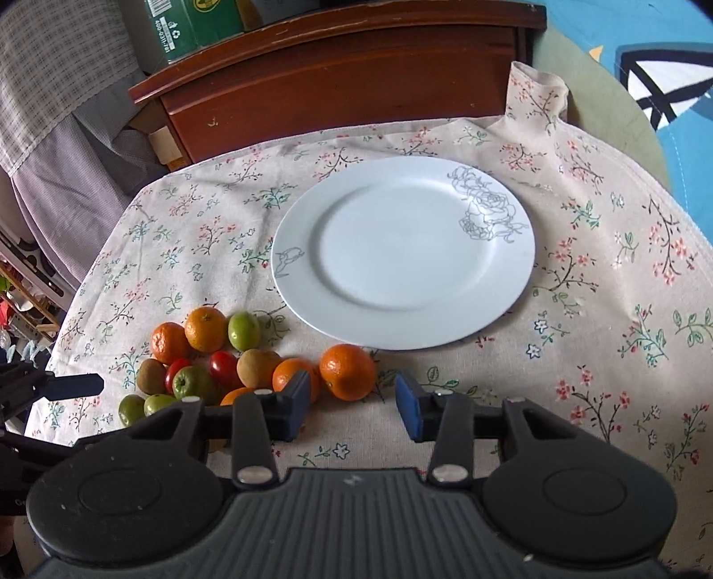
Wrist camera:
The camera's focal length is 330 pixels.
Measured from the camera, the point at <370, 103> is 34 cm away.
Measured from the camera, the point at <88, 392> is 19 cm away.
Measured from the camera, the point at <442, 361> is 19 cm away.
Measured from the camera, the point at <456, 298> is 21 cm away.
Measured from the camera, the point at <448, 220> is 26 cm away.
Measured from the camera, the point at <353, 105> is 34 cm away.
